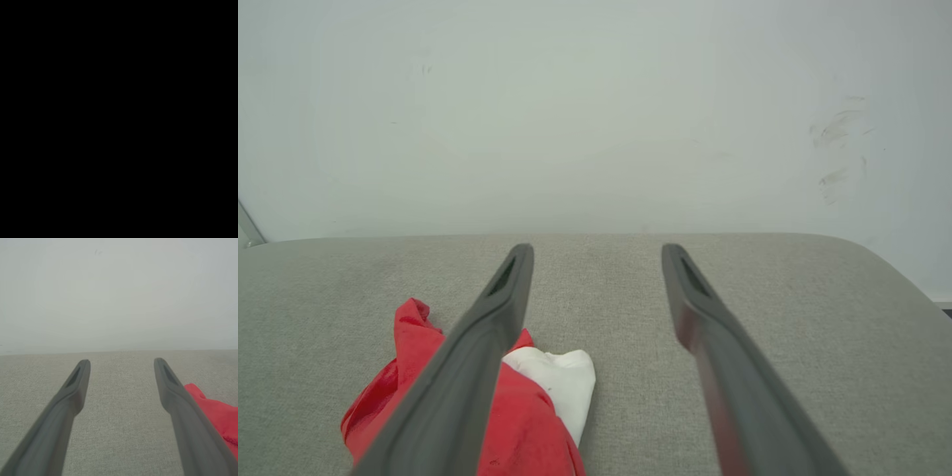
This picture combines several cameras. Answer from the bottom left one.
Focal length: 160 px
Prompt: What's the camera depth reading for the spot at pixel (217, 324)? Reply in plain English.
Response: It's roughly 0.651 m from the lens.

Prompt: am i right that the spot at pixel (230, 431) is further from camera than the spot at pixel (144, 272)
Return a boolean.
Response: false

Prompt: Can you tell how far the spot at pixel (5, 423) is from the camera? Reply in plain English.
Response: 0.249 m from the camera.

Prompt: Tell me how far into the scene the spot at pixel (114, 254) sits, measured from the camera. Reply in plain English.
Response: 0.500 m.

